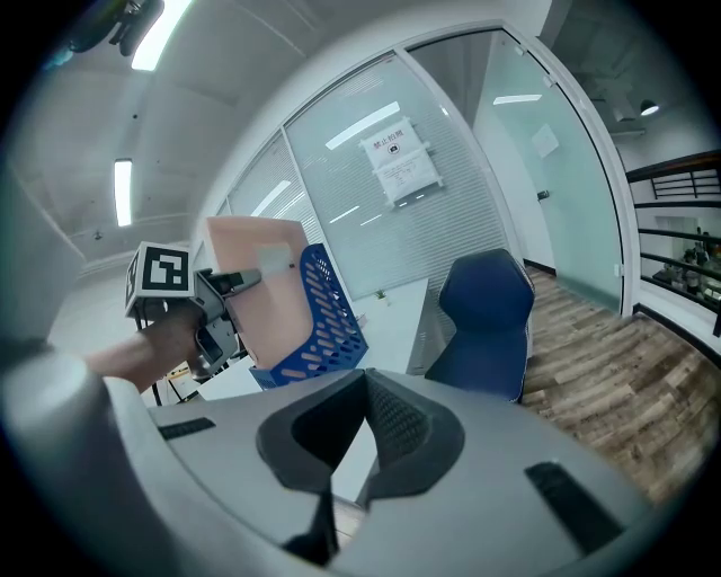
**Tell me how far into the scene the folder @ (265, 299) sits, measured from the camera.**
About 0.264m from the camera.

